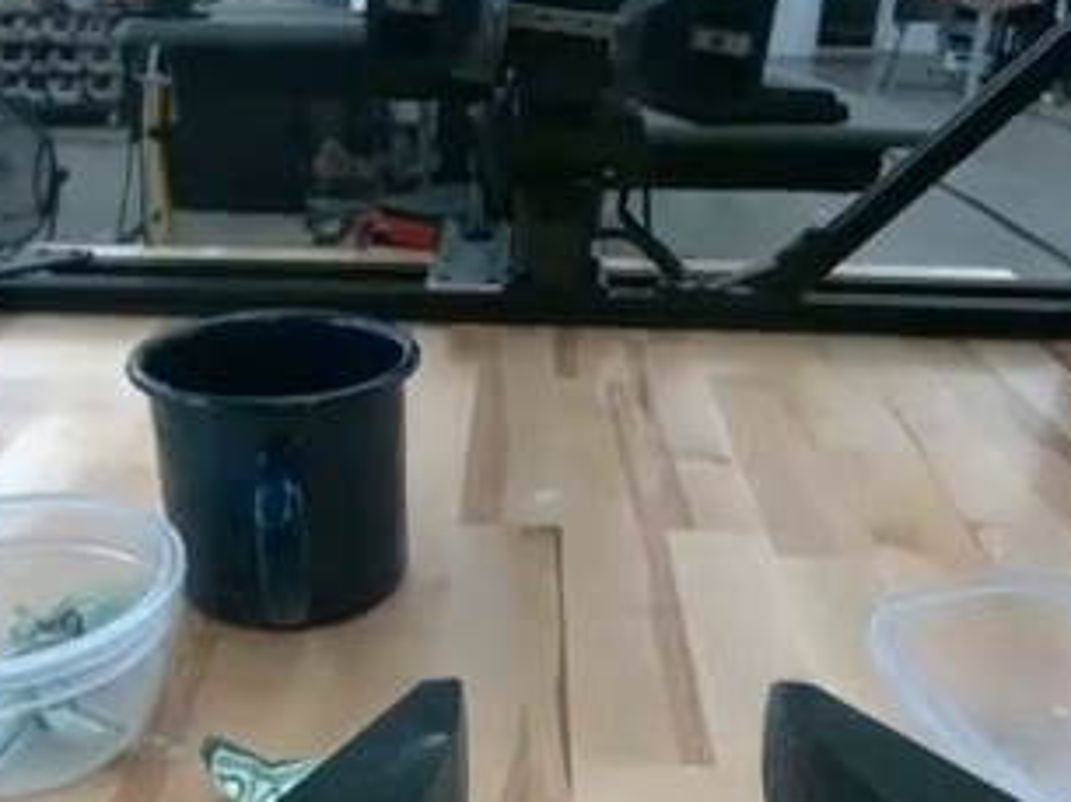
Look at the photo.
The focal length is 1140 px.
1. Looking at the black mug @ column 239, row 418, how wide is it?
About 0.087 metres
